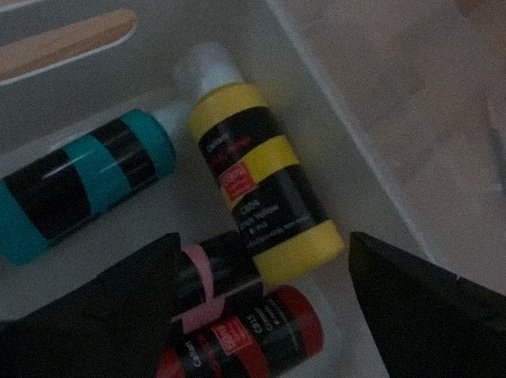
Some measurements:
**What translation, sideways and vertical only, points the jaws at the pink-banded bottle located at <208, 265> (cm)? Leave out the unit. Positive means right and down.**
(-2.1, 2.5)

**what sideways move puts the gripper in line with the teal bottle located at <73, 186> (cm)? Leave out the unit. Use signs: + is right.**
-7.0

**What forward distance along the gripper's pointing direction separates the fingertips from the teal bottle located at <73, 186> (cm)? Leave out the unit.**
2.6

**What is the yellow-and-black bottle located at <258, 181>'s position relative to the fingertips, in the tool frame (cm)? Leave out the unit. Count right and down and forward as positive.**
(-0.1, -1.2, 2.8)

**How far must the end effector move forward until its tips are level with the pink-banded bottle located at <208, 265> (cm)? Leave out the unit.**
2.9

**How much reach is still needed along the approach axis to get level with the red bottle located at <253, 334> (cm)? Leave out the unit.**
2.1

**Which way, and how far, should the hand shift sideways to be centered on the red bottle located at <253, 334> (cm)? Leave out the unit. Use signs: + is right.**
-0.2

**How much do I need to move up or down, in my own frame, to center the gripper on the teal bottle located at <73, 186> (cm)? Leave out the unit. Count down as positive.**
-1.0

